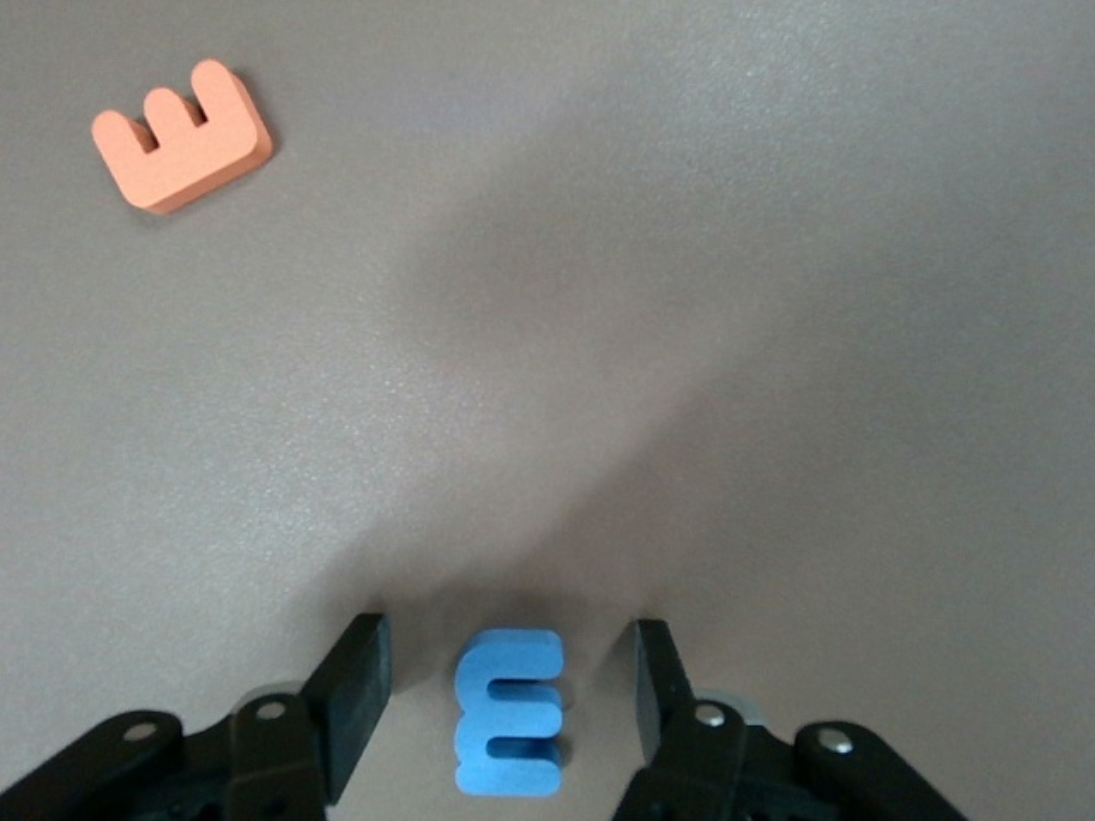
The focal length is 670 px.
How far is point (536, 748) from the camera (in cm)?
15.2
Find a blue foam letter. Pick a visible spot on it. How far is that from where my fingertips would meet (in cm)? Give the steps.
Where the fingertips would meet: pixel (511, 668), depth: about 16.4 cm
Blue foam letter: pixel (507, 753), depth: about 15.0 cm
Forward = object depth - fingertip depth = 15.0 - 16.4 = -1.4 cm
Right of the fingertips: about 0.0 cm
Down from the fingertips: about 1.4 cm
Distance = sqrt(forward^2 + right^2 + down^2) = sqrt((-1.4)^2 + 0.0^2 + 1.4^2) = 2.0 cm
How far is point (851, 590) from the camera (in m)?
0.15
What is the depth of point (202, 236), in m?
0.14
